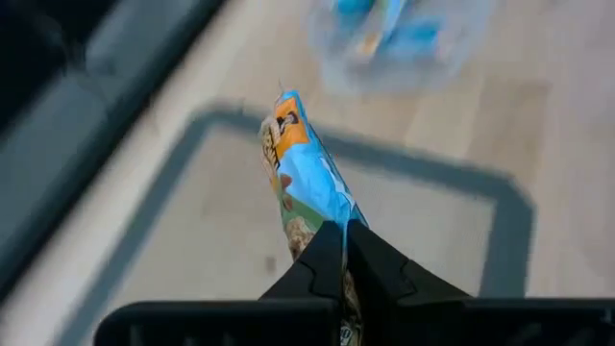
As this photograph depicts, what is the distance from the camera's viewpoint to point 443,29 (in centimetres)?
29.9

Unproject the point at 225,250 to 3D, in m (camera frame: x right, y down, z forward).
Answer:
(-0.065, 0.057, 0.238)

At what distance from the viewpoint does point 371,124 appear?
10.48 inches

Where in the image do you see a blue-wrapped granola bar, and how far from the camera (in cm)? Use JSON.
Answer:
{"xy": [299, 178], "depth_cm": 12.2}

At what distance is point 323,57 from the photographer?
30.9cm

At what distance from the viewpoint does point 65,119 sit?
0.331 metres

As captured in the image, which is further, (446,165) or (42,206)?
(42,206)

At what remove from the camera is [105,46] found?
373 millimetres

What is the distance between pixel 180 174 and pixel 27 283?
0.488 feet

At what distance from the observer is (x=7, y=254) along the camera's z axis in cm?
25.1

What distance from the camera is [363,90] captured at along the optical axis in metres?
0.283

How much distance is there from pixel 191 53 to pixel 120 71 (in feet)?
0.278

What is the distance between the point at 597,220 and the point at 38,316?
410 mm

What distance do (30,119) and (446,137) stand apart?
0.427 m

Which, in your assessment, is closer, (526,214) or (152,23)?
(526,214)

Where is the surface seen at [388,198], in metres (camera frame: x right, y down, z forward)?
(0.059, 0.017, 0.235)

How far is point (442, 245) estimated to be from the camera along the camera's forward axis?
0.701 ft
